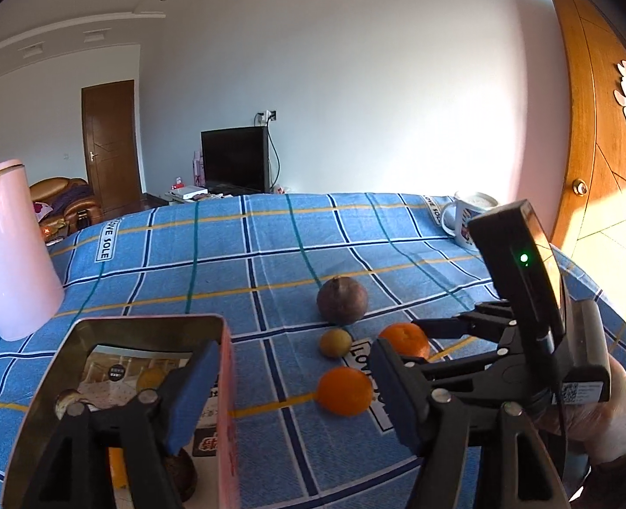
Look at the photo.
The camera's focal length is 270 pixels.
Operator: What's the length of the vector from the surface at (251, 336) to the surface at (258, 312)?
1: 4 centimetres
2: 1 centimetre
3: 2 centimetres
Robot: 1
Operator: Between the surface at (338, 357) and the surface at (237, 361), how far is it?
1: 9 centimetres
2: 17 centimetres
Robot: 1
Operator: camera to the surface at (258, 176) distance pls
1: 164 centimetres
2: 342 centimetres
3: 78 centimetres
Robot: 1
Operator: Between the surface at (397, 444) and the surface at (258, 176), how far is it?
1: 41 centimetres
2: 83 centimetres
3: 20 centimetres
4: 167 centimetres
Robot: 4
Operator: In this photo, does the surface at (251, 336) lie less than 9 centimetres from the point the shot was taken from?
1: Yes
2: No
Robot: 2
Operator: Depth of the surface at (397, 444) from the viewer?
1: 33 centimetres
2: 14 centimetres
3: 50 centimetres
4: 22 centimetres
Robot: 2
